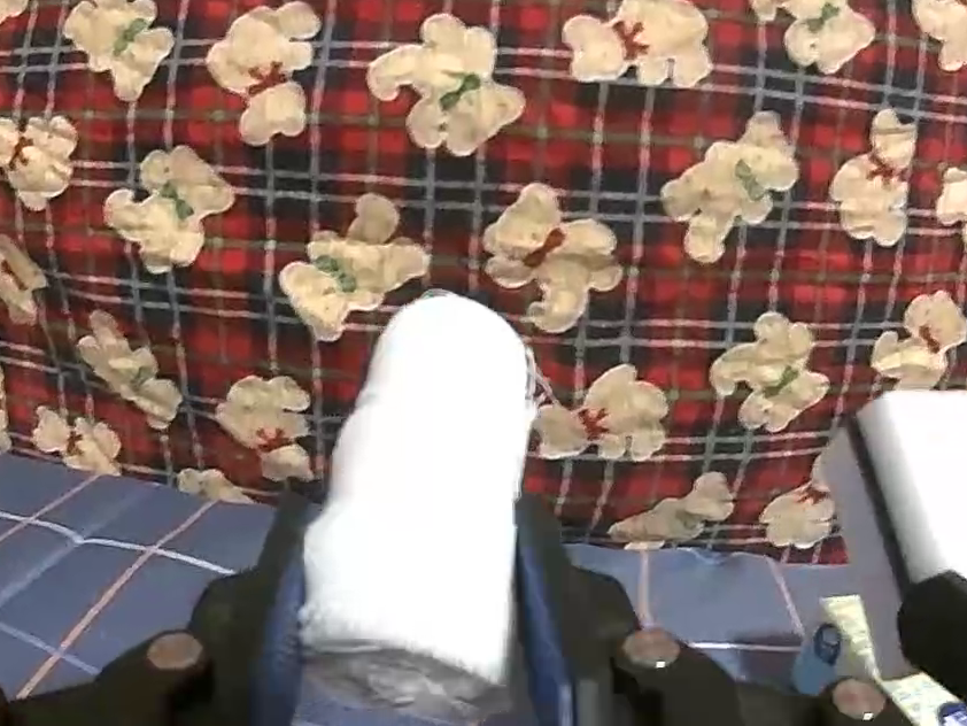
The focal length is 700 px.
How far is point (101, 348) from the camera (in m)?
0.406
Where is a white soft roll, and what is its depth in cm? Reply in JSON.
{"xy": [410, 547], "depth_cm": 9.8}
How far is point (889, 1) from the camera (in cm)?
29.3
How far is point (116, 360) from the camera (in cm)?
40.7
